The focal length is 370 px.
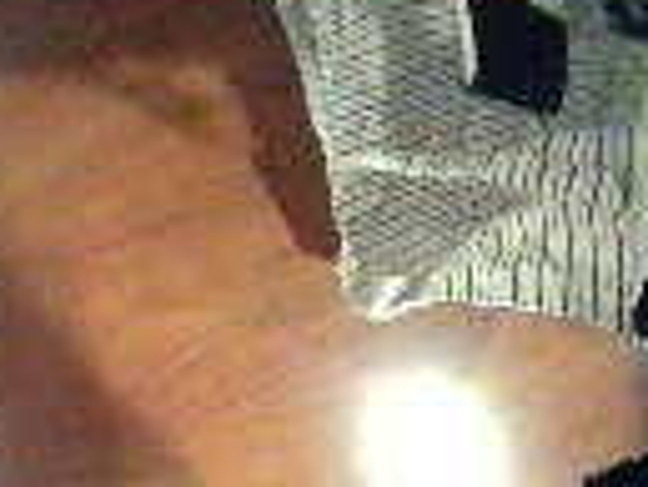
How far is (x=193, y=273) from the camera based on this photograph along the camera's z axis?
0.573 ft

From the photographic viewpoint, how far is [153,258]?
171mm

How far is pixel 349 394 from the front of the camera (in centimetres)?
19.3

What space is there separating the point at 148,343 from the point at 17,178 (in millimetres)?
109

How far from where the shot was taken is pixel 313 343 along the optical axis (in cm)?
18.7

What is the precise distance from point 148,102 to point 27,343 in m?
0.140

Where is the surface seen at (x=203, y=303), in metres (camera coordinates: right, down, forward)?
(-0.055, 0.027, 0.176)

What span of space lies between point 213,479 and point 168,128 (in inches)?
7.41

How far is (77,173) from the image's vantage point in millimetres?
162

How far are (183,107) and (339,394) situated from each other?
15.4 centimetres

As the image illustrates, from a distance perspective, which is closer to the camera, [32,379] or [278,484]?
[32,379]

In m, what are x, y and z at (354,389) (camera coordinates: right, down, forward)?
(0.018, 0.071, 0.193)

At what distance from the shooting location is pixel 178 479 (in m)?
0.178

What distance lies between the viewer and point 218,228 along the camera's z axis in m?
0.176

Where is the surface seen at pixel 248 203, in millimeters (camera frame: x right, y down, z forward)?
(-32, -18, 178)

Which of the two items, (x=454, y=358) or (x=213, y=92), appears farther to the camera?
(x=454, y=358)

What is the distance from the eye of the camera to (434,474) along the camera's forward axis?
207mm

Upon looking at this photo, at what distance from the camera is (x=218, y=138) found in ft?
0.571

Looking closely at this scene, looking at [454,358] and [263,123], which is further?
[454,358]

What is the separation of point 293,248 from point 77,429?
0.517 feet
